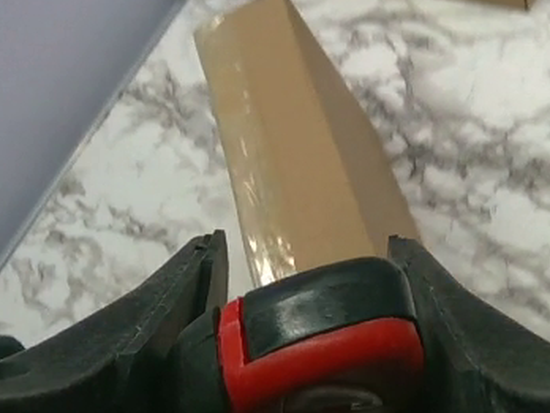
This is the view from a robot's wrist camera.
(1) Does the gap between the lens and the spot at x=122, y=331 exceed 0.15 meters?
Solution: No
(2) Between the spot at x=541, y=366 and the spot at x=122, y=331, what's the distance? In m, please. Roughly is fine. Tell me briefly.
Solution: I get 0.06 meters.
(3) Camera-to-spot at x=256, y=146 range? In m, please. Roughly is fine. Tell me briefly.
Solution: I'd estimate 0.33 meters.
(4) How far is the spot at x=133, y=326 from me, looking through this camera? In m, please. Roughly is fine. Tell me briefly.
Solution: That's 0.10 meters.
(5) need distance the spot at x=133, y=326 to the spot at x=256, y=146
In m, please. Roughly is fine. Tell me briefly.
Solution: Roughly 0.24 meters in a straight line.
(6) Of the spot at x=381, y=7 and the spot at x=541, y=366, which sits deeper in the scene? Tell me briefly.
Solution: The spot at x=381, y=7, by depth.
